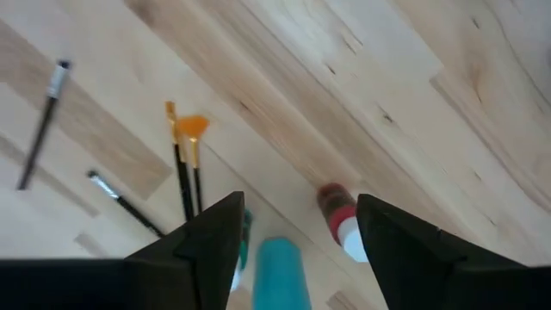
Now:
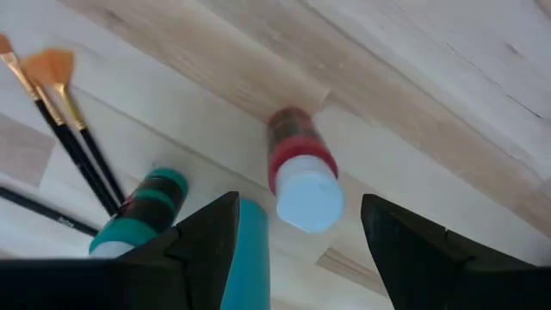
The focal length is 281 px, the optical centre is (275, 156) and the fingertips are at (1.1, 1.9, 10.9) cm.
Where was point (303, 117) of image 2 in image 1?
[346, 193]
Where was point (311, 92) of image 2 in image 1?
[351, 176]
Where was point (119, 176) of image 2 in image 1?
[205, 205]
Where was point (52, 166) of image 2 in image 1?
[162, 188]
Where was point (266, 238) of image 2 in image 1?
[302, 266]
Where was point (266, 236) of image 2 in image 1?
[301, 265]
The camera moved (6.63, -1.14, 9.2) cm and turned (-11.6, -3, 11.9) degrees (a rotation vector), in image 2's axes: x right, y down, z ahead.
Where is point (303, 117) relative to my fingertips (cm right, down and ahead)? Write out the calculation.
In image 1: (346, 193)
Lens distortion: small
With the camera's turn undone = (346, 193) rotated by (11.6, 3, -11.9) degrees = (362, 119)
Disparity in x = 362 − 303 = 59 px
Pixels from centre = 362 − 275 = 87 px
Depth = (focal length × move right − pixels from centre × move ahead) ÷ disparity = (281 × 6.63 − 87 × 9.2) ÷ 59 = (1863.03 − 800.4) ÷ 59 = 1062.63 ÷ 59 = 18.0 cm
Right of the camera = (x − centre x) × depth ÷ focal length = (303 − 275) × 18.0 ÷ 281 = 1.8 cm
Down from the camera = (y − centre y) × depth ÷ focal length = (117 − 156) × 18.0 ÷ 281 = -2.5 cm
Offset = (right, down, depth) − fingertips = (1.8, -2.5, 18.0) − (1.1, 1.9, 10.9) = (0.7, -4.4, 7.1) cm
Between the fingers? no
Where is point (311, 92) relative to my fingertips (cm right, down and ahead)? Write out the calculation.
In image 1: (351, 176)
Lens distortion: small
With the camera's turn undone = (351, 176) rotated by (11.6, 3, -11.9) degrees = (365, 101)
Disparity in x = 365 − 311 = 54 px
Pixels from centre = 365 − 275 = 90 px
Depth = (focal length × move right − pixels from centre × move ahead) ÷ disparity = (281 × 6.63 − 90 × 9.2) ÷ 54 = (1863.03 − 828) ÷ 54 = 1035.03 ÷ 54 = 19.2 cm
Right of the camera = (x − centre x) × depth ÷ focal length = (311 − 275) × 19.2 ÷ 281 = 2.5 cm
Down from the camera = (y − centre y) × depth ÷ focal length = (92 − 156) × 19.2 ÷ 281 = -4.4 cm
Offset = (right, down, depth) − fingertips = (2.5, -4.4, 19.2) − (1.1, 1.9, 10.9) = (1.4, -6.3, 8.3) cm
Between the fingers? no
